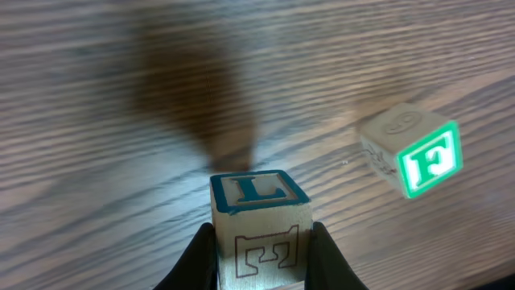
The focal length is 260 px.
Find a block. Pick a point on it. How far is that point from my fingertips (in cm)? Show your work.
Where the fingertips would meet: at (256, 238), depth: about 9.5 cm
Block: at (260, 202), depth: about 8.1 cm
Ahead = object depth - fingertip depth = 8.1 - 9.5 = -1.4 cm
Right of the fingertips: about 0.1 cm
Down from the fingertips: about -1.6 cm
Total distance = sqrt(ahead^2 + right^2 + down^2) = sqrt((-1.4)^2 + 0.1^2 + (-1.6)^2) = 2.1 cm
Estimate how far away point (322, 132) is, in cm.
13.1
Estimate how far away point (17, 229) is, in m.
0.115
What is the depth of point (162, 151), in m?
0.116
